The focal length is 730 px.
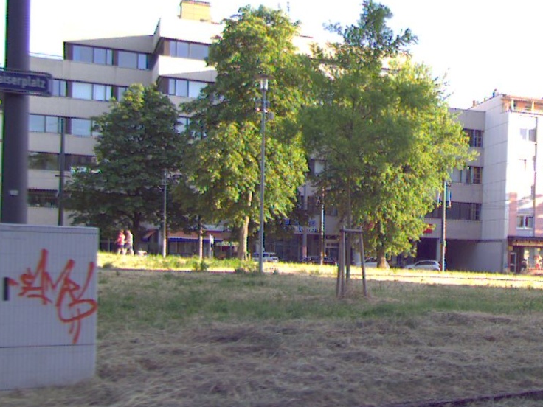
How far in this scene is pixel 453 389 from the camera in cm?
666

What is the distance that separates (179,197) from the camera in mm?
57859

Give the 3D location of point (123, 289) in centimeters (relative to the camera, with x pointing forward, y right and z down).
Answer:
(1379, -268, 153)

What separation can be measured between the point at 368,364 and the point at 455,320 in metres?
3.23

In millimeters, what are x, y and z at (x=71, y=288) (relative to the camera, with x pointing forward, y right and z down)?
(6679, -1741, 733)

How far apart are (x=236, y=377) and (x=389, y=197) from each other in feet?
145

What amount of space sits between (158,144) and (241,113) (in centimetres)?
1747

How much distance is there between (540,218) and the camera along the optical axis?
245 ft

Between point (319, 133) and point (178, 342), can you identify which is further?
point (319, 133)

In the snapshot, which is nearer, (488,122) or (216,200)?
(216,200)

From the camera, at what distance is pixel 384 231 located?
178ft

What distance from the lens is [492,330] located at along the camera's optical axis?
9310 mm

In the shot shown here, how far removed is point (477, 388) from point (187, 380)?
9.01 feet

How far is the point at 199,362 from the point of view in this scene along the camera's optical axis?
6.82 metres

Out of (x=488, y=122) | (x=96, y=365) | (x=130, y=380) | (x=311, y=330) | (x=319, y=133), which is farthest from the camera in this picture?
(x=488, y=122)

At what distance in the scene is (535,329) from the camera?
959cm

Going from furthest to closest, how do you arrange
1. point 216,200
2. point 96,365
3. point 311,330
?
point 216,200 → point 311,330 → point 96,365

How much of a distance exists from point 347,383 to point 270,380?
28.7 inches

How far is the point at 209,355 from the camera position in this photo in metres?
7.08

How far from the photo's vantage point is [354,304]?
11.8m

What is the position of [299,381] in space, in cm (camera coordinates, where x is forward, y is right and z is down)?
(639, 25, 152)

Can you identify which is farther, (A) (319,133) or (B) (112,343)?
(A) (319,133)

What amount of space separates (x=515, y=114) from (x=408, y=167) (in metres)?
26.0
